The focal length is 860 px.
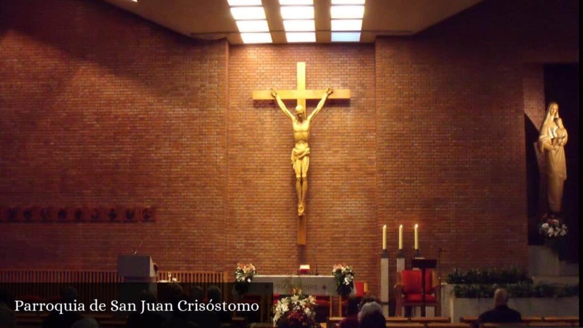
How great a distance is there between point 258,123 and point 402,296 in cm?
435

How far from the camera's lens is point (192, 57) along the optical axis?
52.6 feet

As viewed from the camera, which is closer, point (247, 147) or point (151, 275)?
point (151, 275)

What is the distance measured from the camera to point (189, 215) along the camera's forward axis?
15.8 metres

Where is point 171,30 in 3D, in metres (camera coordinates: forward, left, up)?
(16.14, 2.27, 2.52)

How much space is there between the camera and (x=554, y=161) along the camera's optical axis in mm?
15523

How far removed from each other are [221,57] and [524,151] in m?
5.87

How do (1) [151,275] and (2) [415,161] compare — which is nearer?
(1) [151,275]

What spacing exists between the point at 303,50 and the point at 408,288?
5106mm

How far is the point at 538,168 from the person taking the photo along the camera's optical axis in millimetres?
16594

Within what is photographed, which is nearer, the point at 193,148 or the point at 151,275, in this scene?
the point at 151,275

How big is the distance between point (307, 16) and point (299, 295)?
5792 millimetres

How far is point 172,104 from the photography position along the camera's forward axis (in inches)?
628

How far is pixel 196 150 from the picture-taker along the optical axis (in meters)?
15.9

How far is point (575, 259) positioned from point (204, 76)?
7.82m

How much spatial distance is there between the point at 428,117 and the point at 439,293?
3203 millimetres

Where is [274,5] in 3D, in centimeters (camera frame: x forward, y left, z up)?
(1484, 29, 275)

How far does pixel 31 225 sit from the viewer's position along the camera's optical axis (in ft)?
52.5

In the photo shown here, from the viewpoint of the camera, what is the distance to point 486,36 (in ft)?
51.8

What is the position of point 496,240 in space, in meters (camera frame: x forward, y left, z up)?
(15.38, -3.69, -1.38)

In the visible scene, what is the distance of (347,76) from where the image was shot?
16391 mm
